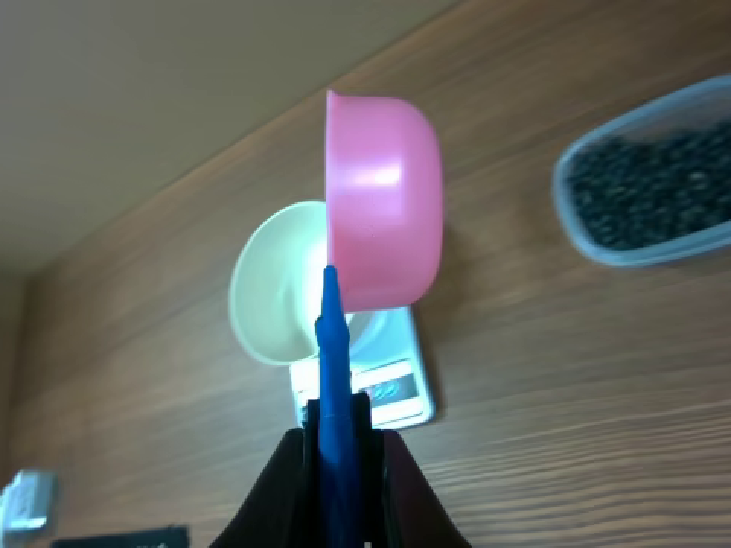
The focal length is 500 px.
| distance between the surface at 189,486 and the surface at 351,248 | 603 mm |
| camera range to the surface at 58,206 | 832 mm |
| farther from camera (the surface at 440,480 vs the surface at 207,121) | the surface at 207,121 |
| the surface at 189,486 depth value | 622 mm |
